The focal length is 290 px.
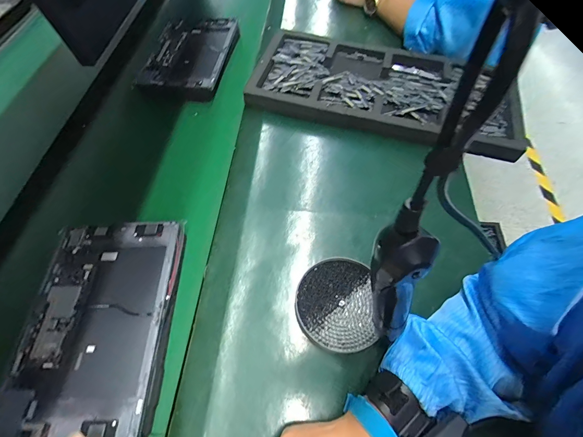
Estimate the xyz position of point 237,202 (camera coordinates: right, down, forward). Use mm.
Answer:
(-85, -26, 456)

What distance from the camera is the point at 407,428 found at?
0.897 ft

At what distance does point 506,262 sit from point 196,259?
14.04 inches

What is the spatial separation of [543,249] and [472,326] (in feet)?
0.33

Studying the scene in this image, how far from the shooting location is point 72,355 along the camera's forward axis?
0.34 meters

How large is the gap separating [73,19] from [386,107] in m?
0.58

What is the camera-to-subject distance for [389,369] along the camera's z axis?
301 millimetres

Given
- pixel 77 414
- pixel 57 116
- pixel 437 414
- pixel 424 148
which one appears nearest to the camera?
pixel 437 414

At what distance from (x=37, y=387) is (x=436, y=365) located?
1.395ft

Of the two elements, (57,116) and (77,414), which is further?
(57,116)

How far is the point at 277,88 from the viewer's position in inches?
21.65

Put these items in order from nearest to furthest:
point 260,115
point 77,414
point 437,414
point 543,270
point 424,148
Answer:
point 543,270 < point 437,414 < point 77,414 < point 424,148 < point 260,115

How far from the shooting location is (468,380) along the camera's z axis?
0.28 meters

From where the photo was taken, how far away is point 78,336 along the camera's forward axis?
1.147ft

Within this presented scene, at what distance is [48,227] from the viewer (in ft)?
1.60

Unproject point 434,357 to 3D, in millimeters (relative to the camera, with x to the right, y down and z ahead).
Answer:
(138, 135, 282)

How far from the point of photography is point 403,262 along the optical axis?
0.17 m

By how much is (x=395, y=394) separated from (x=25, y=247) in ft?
1.85

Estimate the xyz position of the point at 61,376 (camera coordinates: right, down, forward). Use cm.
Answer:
(-26.0, 17.8, 33.0)

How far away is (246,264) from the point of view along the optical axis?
1.341 feet

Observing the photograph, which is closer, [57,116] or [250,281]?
[250,281]

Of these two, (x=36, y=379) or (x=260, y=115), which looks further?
(x=260, y=115)

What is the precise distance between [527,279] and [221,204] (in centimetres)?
37.5
